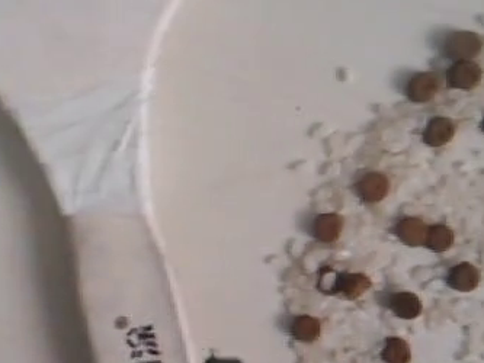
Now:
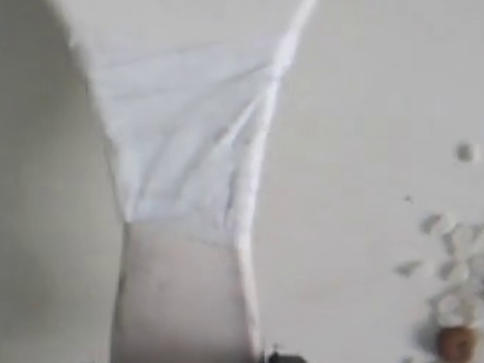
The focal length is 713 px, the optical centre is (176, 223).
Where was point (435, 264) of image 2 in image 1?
[315, 163]
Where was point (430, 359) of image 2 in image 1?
[308, 239]
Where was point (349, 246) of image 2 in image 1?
[250, 143]
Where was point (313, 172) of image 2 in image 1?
[225, 80]
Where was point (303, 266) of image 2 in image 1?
[213, 157]
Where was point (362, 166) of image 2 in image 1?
[263, 78]
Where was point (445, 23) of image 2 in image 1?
out of view
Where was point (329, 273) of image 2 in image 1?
[233, 165]
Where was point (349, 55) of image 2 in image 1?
out of view
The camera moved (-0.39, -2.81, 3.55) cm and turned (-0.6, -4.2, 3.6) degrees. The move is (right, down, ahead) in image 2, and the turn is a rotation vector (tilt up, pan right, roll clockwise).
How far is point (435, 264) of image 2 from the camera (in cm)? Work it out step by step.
In image 1: (315, 163)
Lens distortion: small
With the camera's turn undone = (315, 163) rotated by (0.6, 4.2, -3.6) degrees = (366, 144)
Parallax in y = 144 − 264 = -120 px
Pixels from centre = 144 − 223 = -79 px
Depth = (focal length × move down − pixels from centre × move ahead) / parallax = (713 × (-2.81) − (-79) × 3.55) / (-120) = (-2003.53 − (-280.45)) / (-120) = -1723.08 / (-120) = 14.4 cm
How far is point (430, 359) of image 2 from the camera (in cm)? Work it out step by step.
In image 1: (308, 239)
Lens distortion: small
With the camera's turn undone = (308, 239) rotated by (0.6, 4.2, -3.6) degrees = (363, 222)
Parallax in y = 222 − 359 = -137 px
Pixels from centre = 222 − 223 = -1 px
Depth = (focal length × move down − pixels from centre × move ahead) / parallax = (713 × (-2.81) − (-1) × 3.55) / (-137) = (-2003.53 − (-3.55)) / (-137) = -1999.98 / (-137) = 14.6 cm
